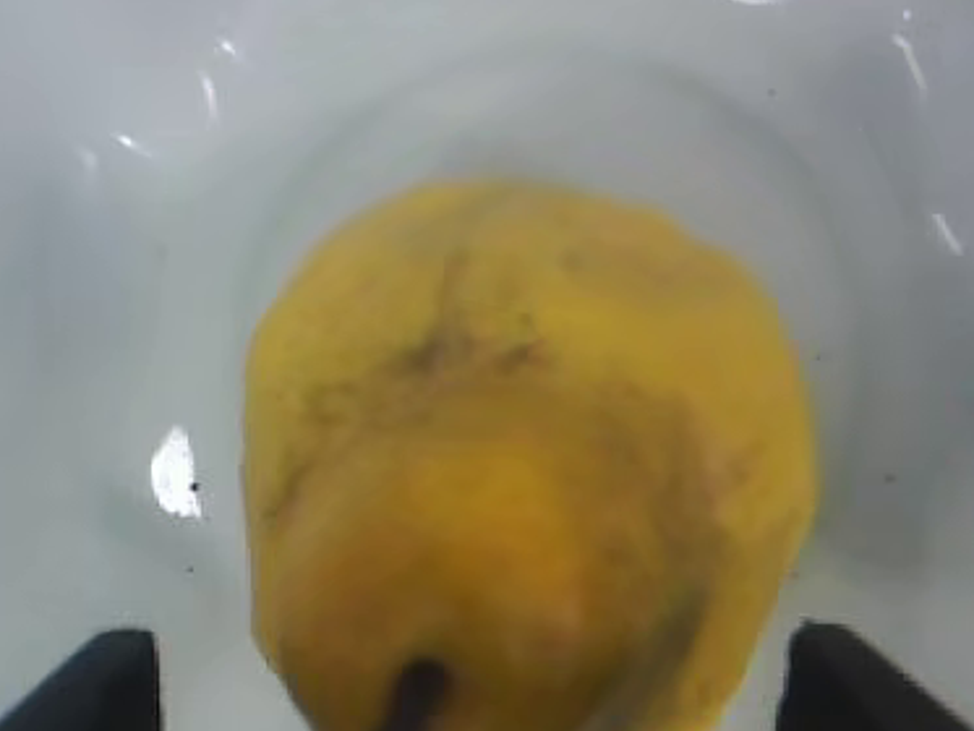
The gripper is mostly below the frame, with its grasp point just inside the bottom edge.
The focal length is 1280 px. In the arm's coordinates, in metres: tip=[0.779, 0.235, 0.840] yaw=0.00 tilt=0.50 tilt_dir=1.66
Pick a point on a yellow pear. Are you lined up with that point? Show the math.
Yellow pear: pixel (528, 486)
Spot straight below the gripper: (469, 719)
Gap right in the image ≈ 0.005 m
Gap up in the image ≈ 0.021 m
Image right, in the arm's axes = (cos(yaw), sin(yaw)) = (cos(0.00), sin(0.00)) = (1.000, 0.000)
Image up, in the arm's axes = (-sin(yaw), cos(yaw)) = (0.000, 1.000)
Move = gap right × image right + gap up × image up = 0.005 × (1.000, 0.000) + 0.021 × (0.000, 1.000) = (0.005, 0.021) m
Goal = tip + move = (0.779, 0.235) + (0.005, 0.021) = (0.784, 0.256) m
Distance to move = √(0.005² + 0.021²) = 0.022 m
Lined up (within 0.02 m)? 0.022 ≥ 0.02, so no
